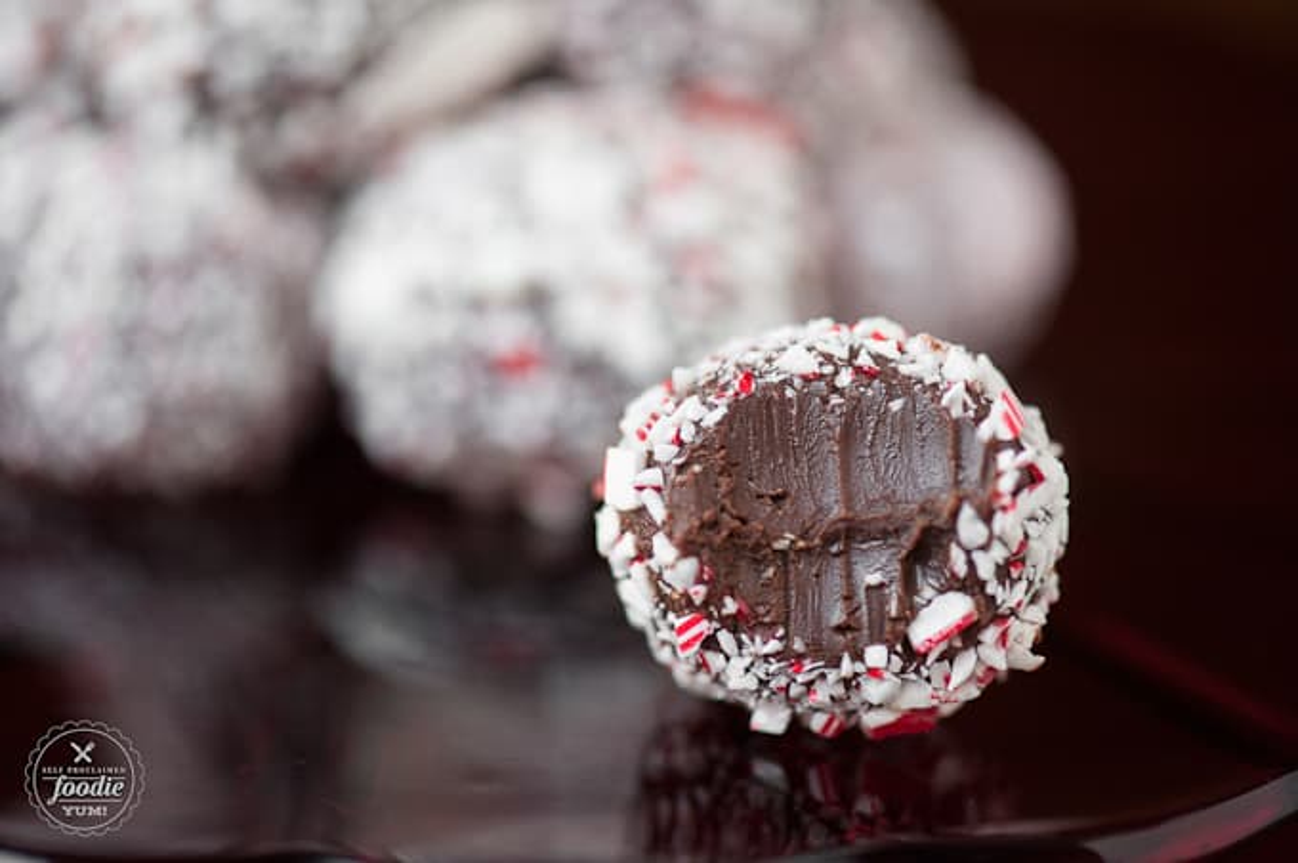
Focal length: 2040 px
Width across the bitten truffle near (x=837, y=526), please.
=> 0.028 meters wide.
Quick one: depth of the chocolate ganache interior?
=> It's 0.121 meters away.
What would you say the width of the chocolate ganache interior is?
=> My estimate is 0.020 meters.
The bitten truffle near (x=837, y=526) — depth?
=> The bitten truffle near (x=837, y=526) sits about 0.121 meters away.
